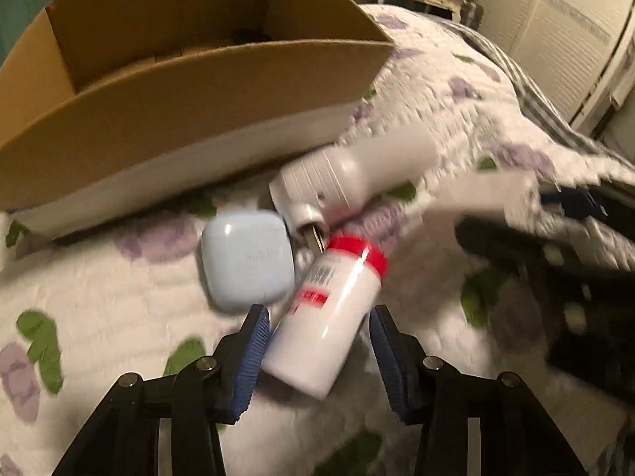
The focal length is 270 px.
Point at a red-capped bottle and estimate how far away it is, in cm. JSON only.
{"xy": [329, 307], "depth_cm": 10.6}
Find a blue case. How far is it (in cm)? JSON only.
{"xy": [247, 260], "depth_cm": 11.7}
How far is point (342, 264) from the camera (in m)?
0.12
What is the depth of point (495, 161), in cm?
14.5
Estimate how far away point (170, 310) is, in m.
0.11
